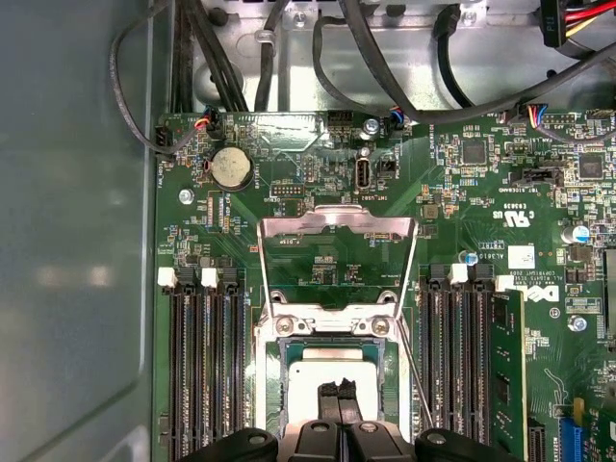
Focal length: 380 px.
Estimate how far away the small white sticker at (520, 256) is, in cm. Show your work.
True size ≈ 1.3 cm
Edge pixels: (507, 257), (534, 256)
Size in pixels = √((534 − 507)² + (257 − 256)²) = 27 px
Depth = focal length × true size ÷ size in pixels = 380 × 1.3 ÷ 27 = 18.3 cm
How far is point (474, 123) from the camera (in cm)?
19.3
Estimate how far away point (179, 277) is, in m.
0.177
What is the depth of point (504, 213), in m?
0.190
